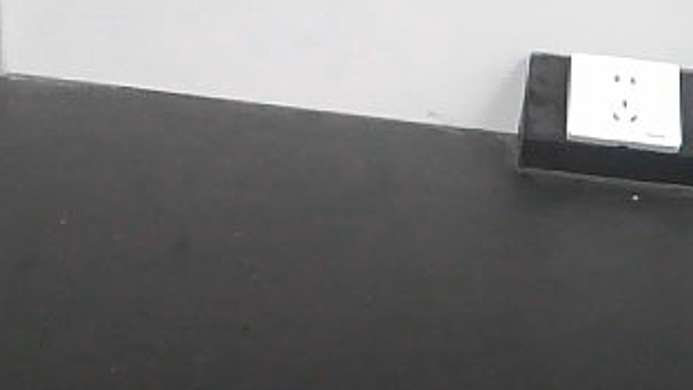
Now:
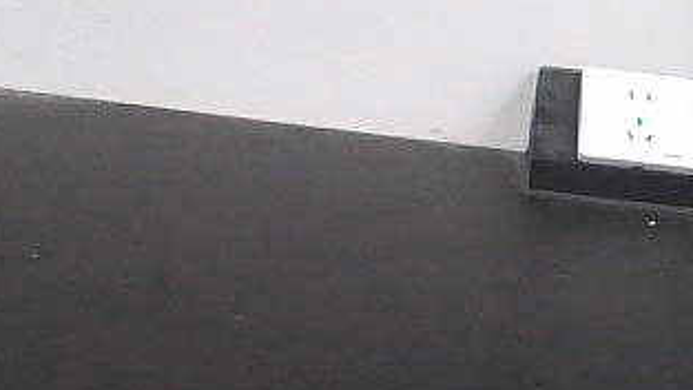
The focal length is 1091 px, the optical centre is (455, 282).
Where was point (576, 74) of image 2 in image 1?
[565, 59]
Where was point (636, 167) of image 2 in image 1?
[621, 146]
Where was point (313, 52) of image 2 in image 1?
[317, 39]
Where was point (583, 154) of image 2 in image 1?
[571, 133]
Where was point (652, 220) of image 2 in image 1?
[635, 196]
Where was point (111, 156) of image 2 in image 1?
[129, 136]
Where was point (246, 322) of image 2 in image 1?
[261, 284]
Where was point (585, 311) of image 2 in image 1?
[572, 276]
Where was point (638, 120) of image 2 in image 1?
[623, 102]
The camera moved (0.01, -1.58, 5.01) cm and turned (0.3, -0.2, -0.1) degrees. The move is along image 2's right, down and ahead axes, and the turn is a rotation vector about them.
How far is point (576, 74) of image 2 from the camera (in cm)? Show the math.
Match in image 1: (565, 59)
Lens distortion: small
With the camera's turn undone = (565, 59) rotated by (-0.3, 0.2, 0.1) degrees = (569, 65)
Disparity in y = 65 - 74 = -9 px, too small to triangulate
Depth ~ 80.8 cm
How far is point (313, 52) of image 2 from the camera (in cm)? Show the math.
Match in image 1: (317, 39)
Lens distortion: small
With the camera's turn undone = (317, 39) rotated by (-0.3, 0.2, 0.1) degrees = (321, 45)
Disparity in x = 321 - 313 = 8 px, too small to triangulate
Depth ~ 82.3 cm
